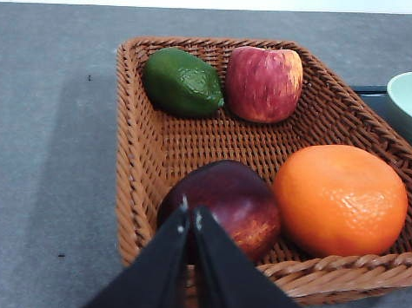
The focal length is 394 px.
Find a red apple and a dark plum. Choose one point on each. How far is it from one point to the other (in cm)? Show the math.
Red apple: at (264, 83), depth ≈ 33.8 cm
Dark plum: at (223, 206), depth ≈ 20.2 cm
Offset in the image plane ≈ 8.9 cm
Depth offset = 33.8 − 20.2 = 13.6 cm
Straight-line distance = √(offset in the image plane² + depth offset²) = √(8.9² + 13.6²) = 16.3 cm
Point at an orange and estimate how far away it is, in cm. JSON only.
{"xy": [340, 199], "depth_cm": 21.6}
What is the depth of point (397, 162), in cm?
26.8
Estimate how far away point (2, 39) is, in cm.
53.1
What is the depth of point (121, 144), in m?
0.24
